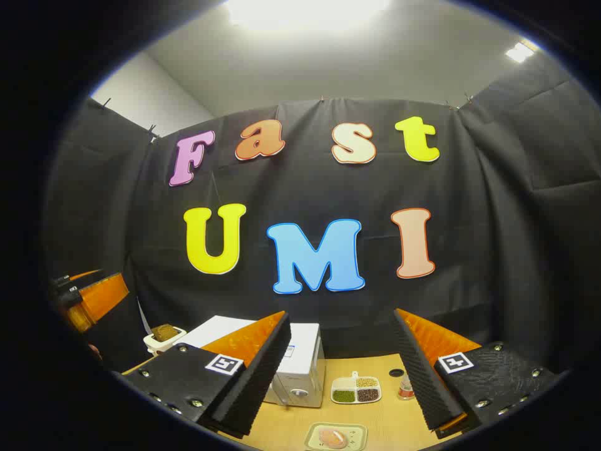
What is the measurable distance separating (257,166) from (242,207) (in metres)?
0.195

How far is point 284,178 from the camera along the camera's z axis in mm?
760

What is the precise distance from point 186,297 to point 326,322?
62.2 cm

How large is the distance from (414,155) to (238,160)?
2.453ft

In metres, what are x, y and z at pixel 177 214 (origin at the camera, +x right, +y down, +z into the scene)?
(-0.574, -0.058, 0.798)

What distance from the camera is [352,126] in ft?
2.486

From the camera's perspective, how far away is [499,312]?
0.442 m

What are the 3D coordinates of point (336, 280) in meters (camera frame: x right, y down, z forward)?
(0.123, 0.225, 0.682)

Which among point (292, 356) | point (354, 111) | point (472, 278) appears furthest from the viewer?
point (354, 111)

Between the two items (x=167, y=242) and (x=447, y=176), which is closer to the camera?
(x=447, y=176)

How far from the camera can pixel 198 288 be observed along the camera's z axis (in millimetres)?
744

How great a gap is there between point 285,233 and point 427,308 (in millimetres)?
641

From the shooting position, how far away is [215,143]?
832 mm

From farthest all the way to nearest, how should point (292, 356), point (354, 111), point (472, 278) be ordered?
point (354, 111), point (472, 278), point (292, 356)

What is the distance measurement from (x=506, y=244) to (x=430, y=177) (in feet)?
1.538

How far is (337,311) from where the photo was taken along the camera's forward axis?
0.665m

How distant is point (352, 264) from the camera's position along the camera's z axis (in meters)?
0.679

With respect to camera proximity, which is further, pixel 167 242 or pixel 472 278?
pixel 167 242

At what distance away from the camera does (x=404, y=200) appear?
26.71 inches

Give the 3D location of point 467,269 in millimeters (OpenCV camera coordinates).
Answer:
(661, 202, 579)

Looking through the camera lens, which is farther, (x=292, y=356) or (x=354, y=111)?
(x=354, y=111)

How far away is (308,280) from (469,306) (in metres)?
0.692

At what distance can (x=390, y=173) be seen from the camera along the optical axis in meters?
0.701
